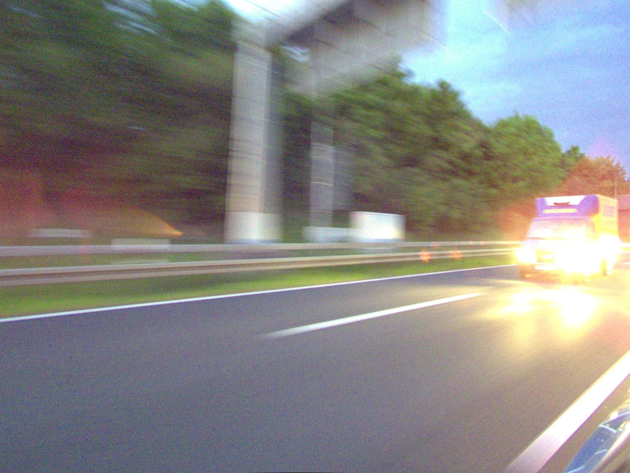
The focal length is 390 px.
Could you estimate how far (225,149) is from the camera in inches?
646

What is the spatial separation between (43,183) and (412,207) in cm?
1955

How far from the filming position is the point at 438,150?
30957mm

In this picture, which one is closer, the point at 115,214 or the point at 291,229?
the point at 115,214

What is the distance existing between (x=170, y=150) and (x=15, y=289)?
654 centimetres

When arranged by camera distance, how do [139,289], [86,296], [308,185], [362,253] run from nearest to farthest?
[86,296] → [139,289] → [362,253] → [308,185]

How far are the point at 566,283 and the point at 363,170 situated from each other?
12.5 m

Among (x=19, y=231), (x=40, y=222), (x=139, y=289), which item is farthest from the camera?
(x=40, y=222)

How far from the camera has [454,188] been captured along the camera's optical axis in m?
28.5

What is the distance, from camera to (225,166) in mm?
15148

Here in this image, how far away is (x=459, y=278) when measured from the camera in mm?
13503

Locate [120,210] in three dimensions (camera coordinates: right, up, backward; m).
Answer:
(-7.21, 0.91, -14.12)

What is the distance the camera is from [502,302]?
28.7 feet

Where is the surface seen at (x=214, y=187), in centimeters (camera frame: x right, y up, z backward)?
(-430, 204, -1656)

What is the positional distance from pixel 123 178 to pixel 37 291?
6125 millimetres

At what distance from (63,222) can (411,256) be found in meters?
12.8

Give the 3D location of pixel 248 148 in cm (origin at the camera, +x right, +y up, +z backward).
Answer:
(-219, 279, -1271)

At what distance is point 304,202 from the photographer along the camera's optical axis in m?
21.2

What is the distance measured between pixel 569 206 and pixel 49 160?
59.6ft

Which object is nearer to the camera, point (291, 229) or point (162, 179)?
point (162, 179)

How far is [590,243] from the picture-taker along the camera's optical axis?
520 inches

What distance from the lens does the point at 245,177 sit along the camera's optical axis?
12722 millimetres

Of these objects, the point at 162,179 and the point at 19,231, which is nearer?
the point at 19,231
